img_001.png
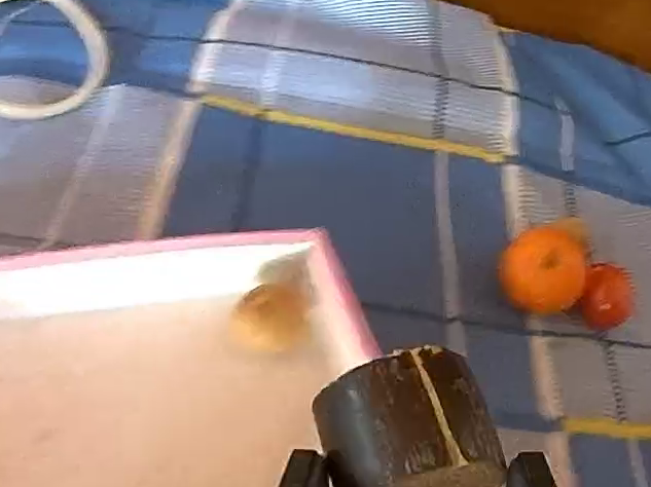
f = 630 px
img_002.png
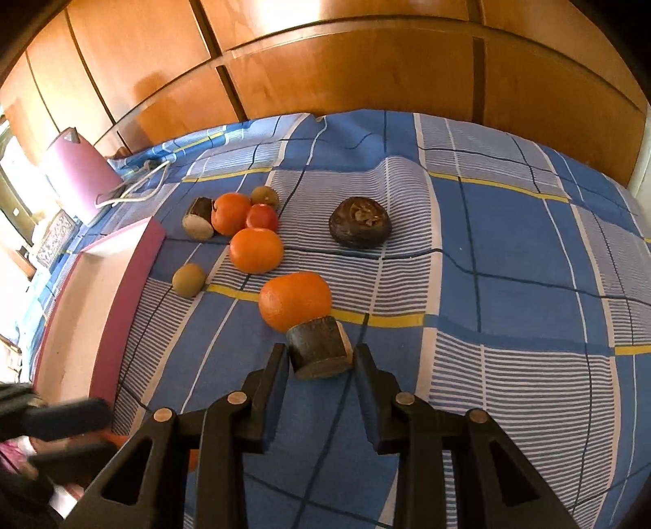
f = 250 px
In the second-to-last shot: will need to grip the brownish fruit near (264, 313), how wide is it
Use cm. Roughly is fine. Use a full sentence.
The brownish fruit near (264, 313) is approximately 3 cm in width.
